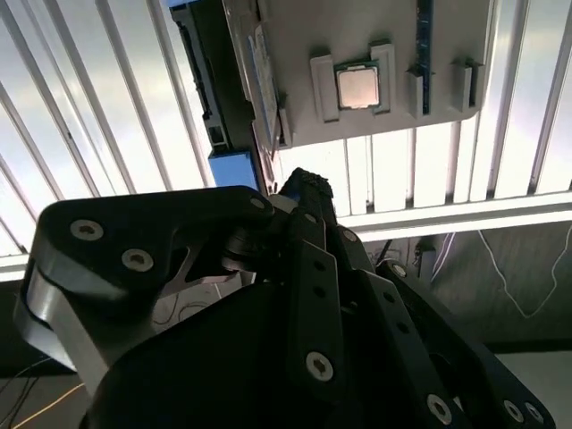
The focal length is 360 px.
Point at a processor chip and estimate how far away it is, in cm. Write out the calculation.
Location: (358, 80)
Opposite edges: (357, 65), (359, 108)
Apparent size = sqrt((359 - 357)^2 + (108 - 65)^2) = 43 px
Actual size: about 3.3 cm
Distance = focal length * actual size / apparent size = 360 * 3.3 / 43 = 27.6 cm
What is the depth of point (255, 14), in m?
0.220
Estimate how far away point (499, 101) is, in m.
0.307
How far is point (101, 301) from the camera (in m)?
0.068
